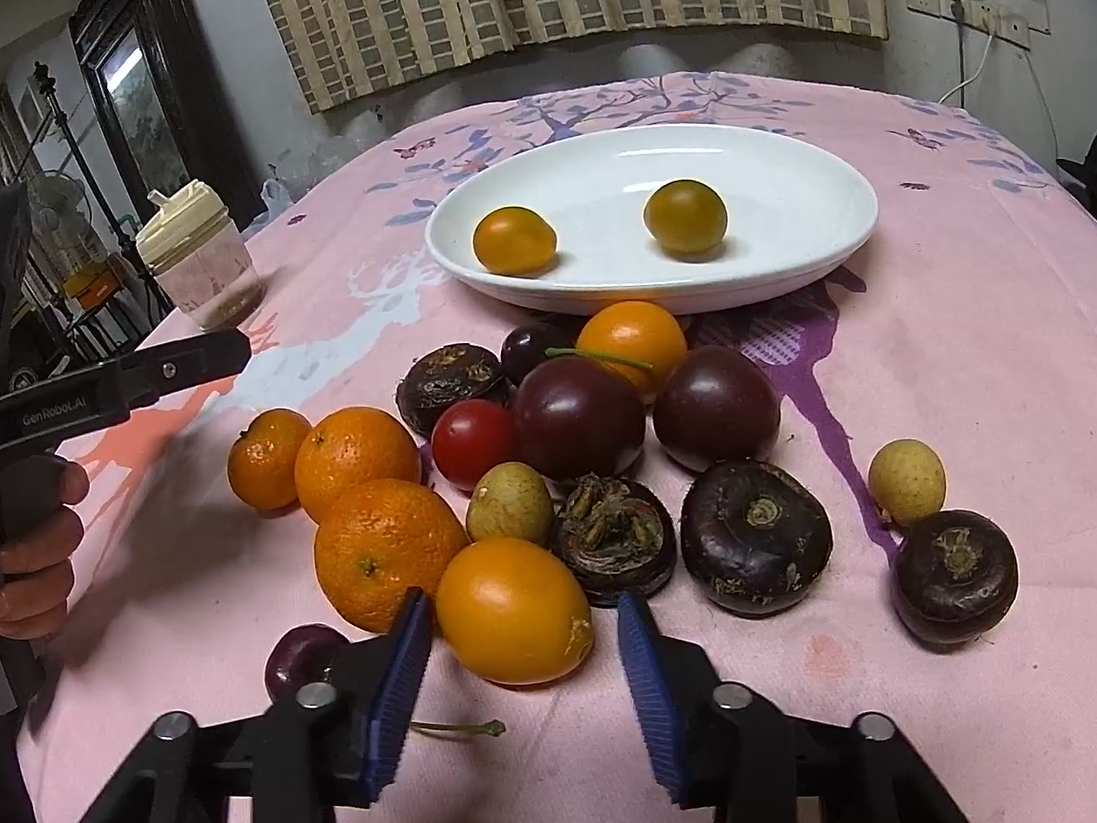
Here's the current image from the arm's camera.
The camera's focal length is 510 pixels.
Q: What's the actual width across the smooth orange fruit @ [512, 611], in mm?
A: I'd say 35 millimetres.
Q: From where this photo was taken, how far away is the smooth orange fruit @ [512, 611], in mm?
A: I'd say 109 millimetres.
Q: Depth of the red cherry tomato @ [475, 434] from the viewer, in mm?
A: 155 millimetres, roughly.
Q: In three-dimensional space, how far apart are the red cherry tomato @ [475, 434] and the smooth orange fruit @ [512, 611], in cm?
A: roughly 6.4 centimetres
